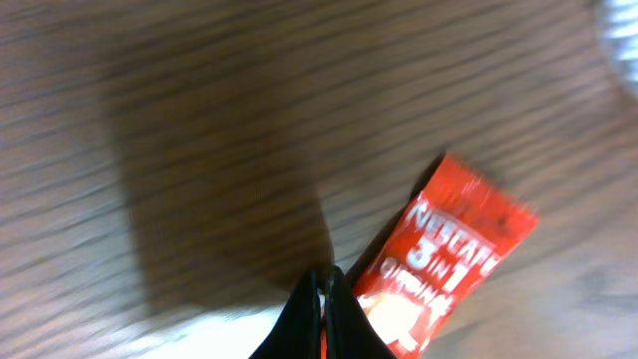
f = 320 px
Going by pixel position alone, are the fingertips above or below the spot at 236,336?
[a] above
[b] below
[a] above

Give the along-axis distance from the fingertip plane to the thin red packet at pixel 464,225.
0.012 m

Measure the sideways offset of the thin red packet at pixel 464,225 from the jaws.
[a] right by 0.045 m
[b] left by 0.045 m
[a] right by 0.045 m

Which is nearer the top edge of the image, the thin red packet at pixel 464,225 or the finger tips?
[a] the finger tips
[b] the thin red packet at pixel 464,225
[b] the thin red packet at pixel 464,225

